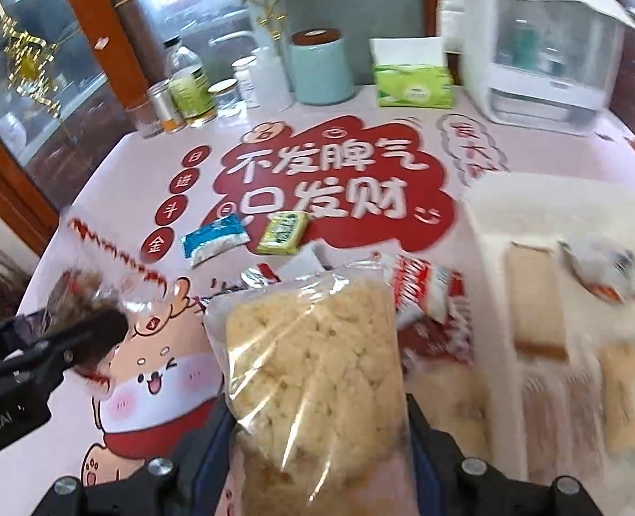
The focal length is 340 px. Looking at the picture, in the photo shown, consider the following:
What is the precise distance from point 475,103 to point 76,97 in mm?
1800

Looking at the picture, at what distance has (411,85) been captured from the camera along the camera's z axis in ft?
1.65

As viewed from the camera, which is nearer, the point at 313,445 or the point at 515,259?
the point at 313,445

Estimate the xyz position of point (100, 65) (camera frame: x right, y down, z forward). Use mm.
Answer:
(-476, -459, 555)

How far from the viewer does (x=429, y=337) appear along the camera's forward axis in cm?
27.1

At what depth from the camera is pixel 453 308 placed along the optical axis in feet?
0.97

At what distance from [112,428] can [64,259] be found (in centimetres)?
24.2

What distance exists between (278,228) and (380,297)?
0.28 m

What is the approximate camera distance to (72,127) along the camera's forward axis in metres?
1.25

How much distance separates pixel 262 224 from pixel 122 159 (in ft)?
1.48

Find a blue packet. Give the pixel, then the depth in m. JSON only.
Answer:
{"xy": [215, 238], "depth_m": 0.376}

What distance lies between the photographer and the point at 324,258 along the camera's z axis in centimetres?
35.8

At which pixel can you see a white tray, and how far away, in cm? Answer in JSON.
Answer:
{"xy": [486, 219], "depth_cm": 31.7}

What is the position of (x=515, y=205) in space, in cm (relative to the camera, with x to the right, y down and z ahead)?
(19.9, -6.1, 30.0)

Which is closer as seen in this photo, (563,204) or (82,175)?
(563,204)

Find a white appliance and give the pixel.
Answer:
[536, 41]

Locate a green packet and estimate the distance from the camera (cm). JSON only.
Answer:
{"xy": [282, 233], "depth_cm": 36.7}

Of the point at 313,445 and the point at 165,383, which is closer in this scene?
the point at 313,445

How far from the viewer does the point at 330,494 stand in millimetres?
83

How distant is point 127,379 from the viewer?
30.5cm

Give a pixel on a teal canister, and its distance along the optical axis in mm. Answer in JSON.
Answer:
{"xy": [320, 66], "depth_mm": 518}

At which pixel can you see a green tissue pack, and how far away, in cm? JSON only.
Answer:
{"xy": [411, 83], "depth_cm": 50.0}

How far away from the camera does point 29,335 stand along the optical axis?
0.12 metres
